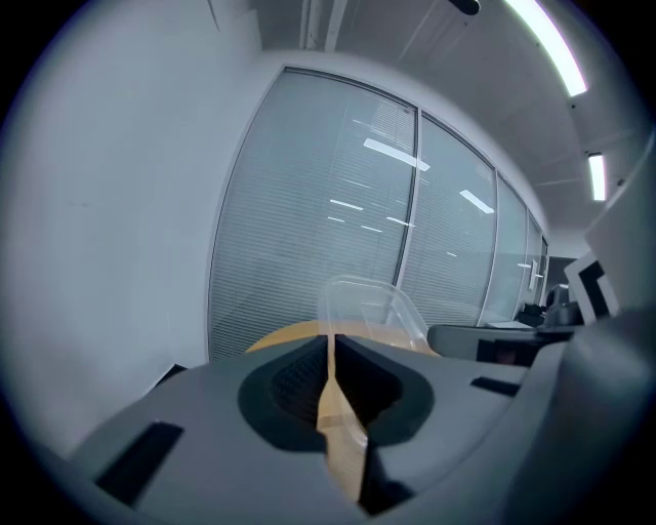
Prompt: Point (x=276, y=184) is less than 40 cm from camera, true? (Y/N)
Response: N.

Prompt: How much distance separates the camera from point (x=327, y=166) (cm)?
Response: 74.7 cm from the camera.

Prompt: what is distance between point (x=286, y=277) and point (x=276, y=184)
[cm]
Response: 48.1 cm or so.

